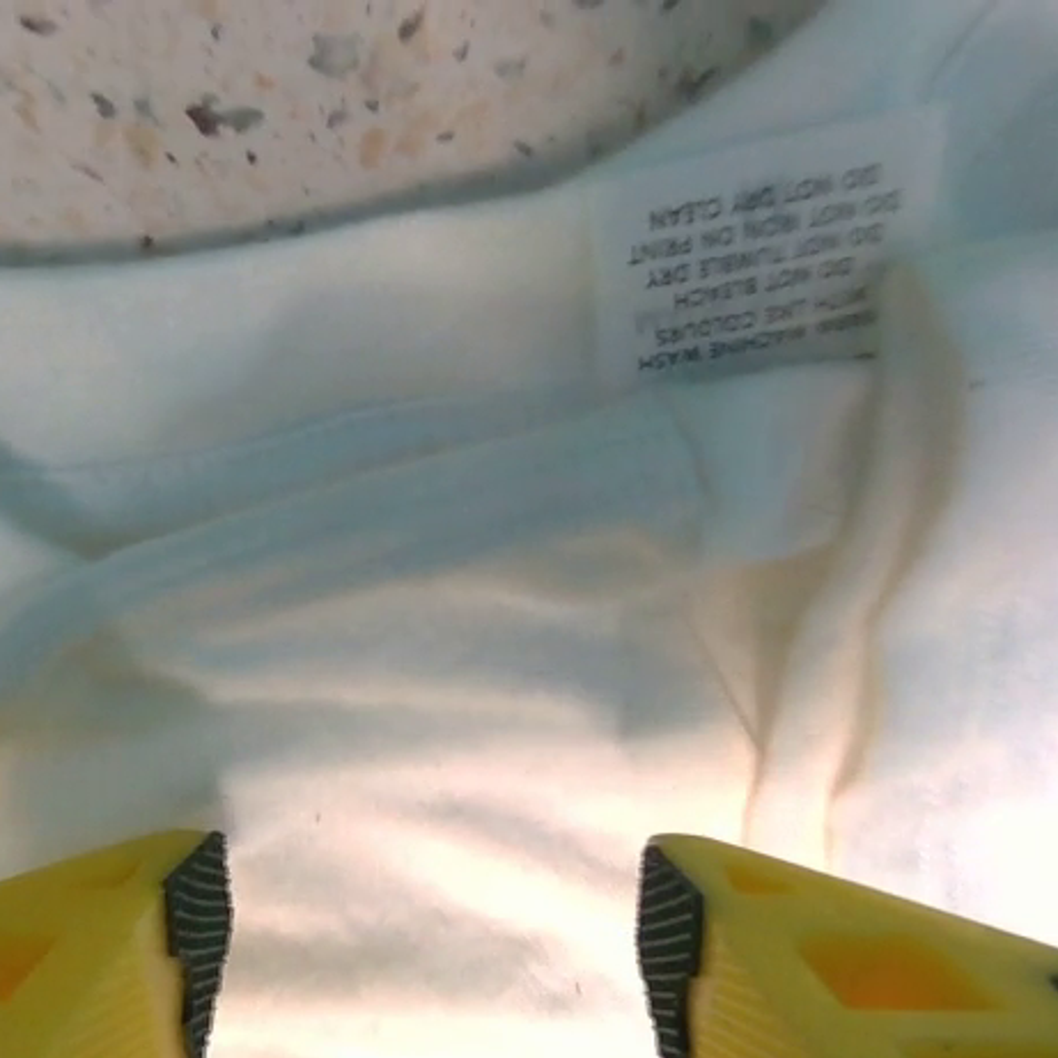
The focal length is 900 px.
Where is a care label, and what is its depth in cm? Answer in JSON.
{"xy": [740, 258], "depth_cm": 9.2}
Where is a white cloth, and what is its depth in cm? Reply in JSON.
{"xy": [285, 545], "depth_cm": 9.7}
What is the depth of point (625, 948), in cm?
13.1
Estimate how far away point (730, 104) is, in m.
0.085
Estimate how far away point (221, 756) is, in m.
0.107
